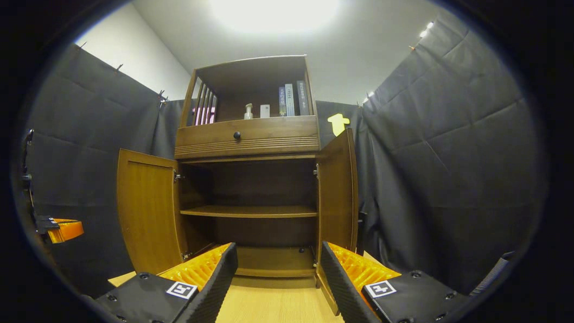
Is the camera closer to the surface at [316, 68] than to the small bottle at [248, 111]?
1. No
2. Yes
1
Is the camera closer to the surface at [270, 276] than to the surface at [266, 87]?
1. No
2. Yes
2
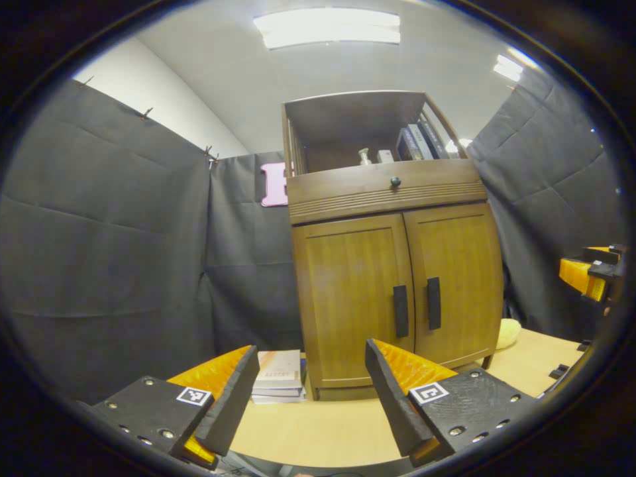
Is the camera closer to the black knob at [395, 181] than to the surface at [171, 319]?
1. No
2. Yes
2
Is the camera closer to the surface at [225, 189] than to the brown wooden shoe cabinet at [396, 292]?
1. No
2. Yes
1
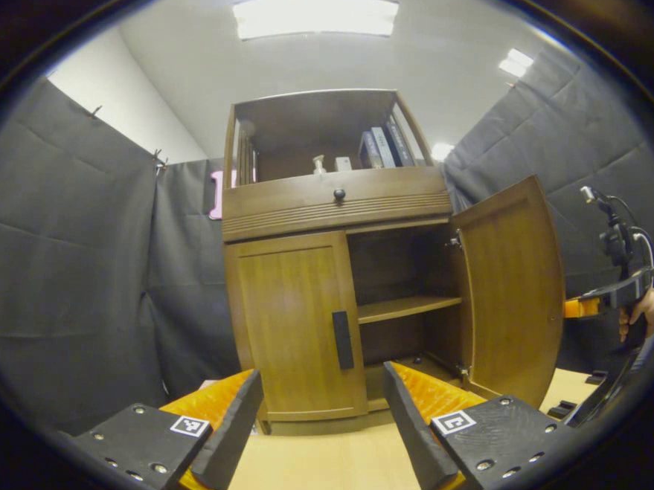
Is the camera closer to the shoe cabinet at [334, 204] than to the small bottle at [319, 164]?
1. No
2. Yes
2
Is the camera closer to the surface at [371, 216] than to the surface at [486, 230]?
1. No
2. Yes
1
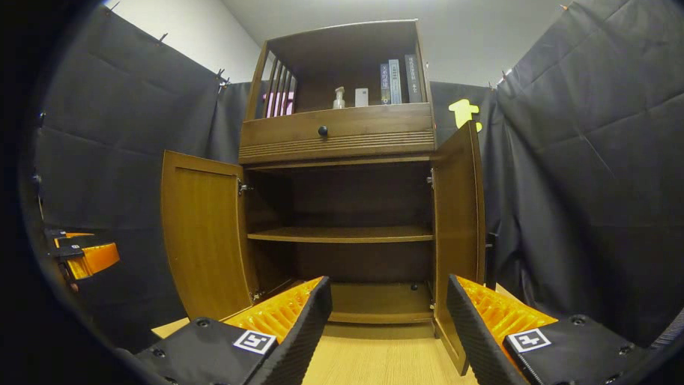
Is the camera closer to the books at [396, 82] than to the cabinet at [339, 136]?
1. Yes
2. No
2
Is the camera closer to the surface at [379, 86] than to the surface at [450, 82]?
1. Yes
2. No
1
